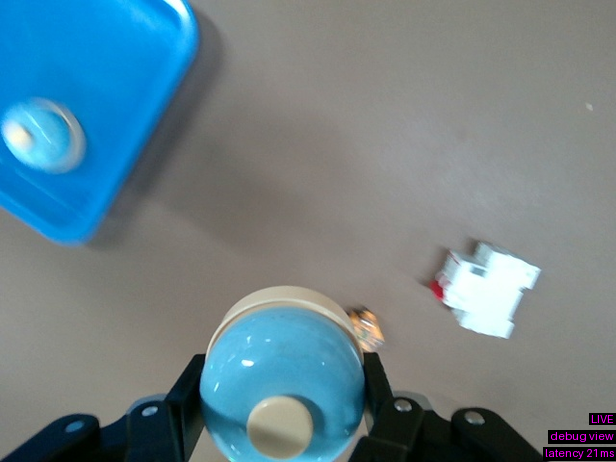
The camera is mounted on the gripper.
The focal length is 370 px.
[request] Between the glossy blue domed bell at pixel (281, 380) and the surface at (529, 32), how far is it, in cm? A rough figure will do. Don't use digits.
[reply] Thirty-five centimetres.
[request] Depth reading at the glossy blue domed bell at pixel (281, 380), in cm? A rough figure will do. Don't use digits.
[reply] Eleven centimetres.
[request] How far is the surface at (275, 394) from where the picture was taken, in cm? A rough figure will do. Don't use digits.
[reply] Eleven centimetres.
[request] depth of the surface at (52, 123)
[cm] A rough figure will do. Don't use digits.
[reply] Thirty-four centimetres.
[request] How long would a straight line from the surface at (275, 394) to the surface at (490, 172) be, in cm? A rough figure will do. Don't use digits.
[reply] Thirty-one centimetres.
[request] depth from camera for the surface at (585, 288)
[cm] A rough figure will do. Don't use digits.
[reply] Thirty-six centimetres.
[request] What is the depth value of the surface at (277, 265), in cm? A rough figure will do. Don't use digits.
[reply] Thirty-eight centimetres.
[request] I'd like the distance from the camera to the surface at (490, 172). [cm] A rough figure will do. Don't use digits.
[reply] Thirty-four centimetres.
